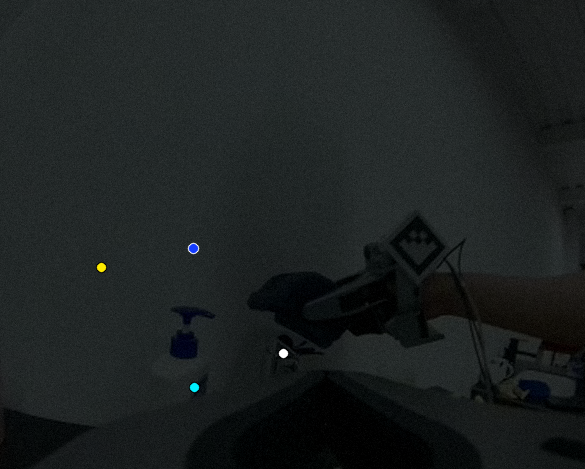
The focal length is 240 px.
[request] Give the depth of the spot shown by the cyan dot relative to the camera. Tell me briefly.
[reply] Approximately 230 mm.
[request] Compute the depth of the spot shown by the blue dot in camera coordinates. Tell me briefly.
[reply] 343 mm.
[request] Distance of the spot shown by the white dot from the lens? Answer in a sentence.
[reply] It's 302 mm away.
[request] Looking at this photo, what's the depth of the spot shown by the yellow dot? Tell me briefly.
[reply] Approximately 285 mm.
